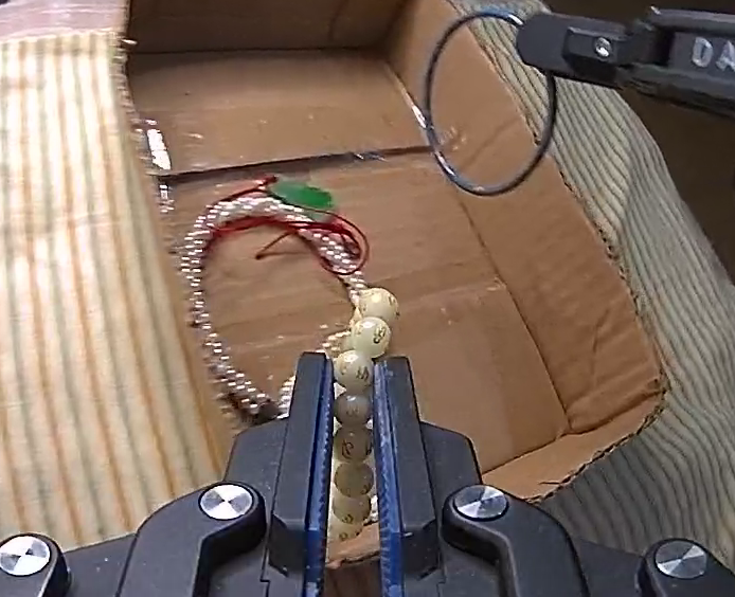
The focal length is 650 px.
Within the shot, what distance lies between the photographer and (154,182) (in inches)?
8.08

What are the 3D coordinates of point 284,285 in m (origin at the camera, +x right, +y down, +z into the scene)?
(-0.035, -0.005, 0.275)

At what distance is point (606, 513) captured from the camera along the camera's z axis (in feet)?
0.940

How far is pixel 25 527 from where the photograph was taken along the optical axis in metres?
0.196

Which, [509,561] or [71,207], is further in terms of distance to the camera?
[71,207]

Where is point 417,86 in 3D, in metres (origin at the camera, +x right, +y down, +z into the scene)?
(0.029, -0.118, 0.351)

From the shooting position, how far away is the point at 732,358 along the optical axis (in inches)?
14.68

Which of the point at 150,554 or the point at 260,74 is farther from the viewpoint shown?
the point at 260,74

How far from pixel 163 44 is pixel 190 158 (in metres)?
0.071

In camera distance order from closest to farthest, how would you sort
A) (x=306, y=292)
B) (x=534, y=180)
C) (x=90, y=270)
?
(x=90, y=270)
(x=306, y=292)
(x=534, y=180)

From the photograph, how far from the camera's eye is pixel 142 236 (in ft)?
0.862

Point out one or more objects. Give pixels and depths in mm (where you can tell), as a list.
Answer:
- green pendant [303,200]: 295 mm
- pearl necklace [199,283]
- open cardboard box [557,219]: 292 mm

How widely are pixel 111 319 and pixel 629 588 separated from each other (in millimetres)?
216

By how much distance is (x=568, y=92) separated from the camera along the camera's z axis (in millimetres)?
428

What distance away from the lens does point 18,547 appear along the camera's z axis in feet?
0.234

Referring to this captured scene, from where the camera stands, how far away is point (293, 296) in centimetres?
27.4

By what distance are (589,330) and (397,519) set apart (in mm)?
224

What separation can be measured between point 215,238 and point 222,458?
9.4 cm
